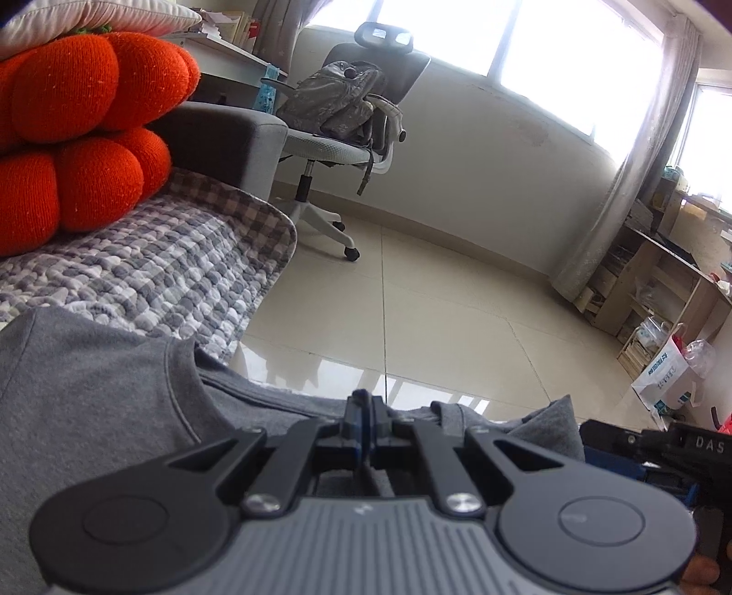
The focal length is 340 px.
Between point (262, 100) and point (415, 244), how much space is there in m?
1.126

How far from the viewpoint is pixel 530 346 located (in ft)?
4.345

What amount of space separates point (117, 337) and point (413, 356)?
0.902 meters

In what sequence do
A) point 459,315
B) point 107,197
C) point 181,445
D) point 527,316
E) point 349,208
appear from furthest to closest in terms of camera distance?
point 349,208, point 527,316, point 459,315, point 107,197, point 181,445

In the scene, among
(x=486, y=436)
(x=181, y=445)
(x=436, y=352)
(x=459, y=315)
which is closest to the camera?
(x=486, y=436)

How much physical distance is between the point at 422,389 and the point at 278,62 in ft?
5.593

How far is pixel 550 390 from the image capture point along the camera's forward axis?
1.094m

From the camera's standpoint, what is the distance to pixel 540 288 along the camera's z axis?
207.7 cm

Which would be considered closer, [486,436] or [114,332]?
[486,436]

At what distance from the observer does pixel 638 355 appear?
1427 mm

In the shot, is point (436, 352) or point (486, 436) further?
point (436, 352)

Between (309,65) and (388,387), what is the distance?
1718 mm

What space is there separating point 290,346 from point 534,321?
126.9 centimetres

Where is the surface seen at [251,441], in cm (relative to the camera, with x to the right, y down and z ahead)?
(-2.9, 3.1, 8.2)

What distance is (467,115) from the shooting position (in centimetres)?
164.0

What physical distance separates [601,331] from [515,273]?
2.392 ft

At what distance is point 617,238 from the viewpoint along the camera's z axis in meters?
1.770

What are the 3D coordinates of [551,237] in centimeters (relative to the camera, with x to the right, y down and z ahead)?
(125.2, -56.0, 196.3)

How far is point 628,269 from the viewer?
1.665 m

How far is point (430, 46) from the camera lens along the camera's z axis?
1.470 meters

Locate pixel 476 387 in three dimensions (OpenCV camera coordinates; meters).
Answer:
(0.343, 0.197, 0.977)

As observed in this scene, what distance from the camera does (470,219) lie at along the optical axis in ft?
6.420

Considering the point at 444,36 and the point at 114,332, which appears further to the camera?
the point at 444,36
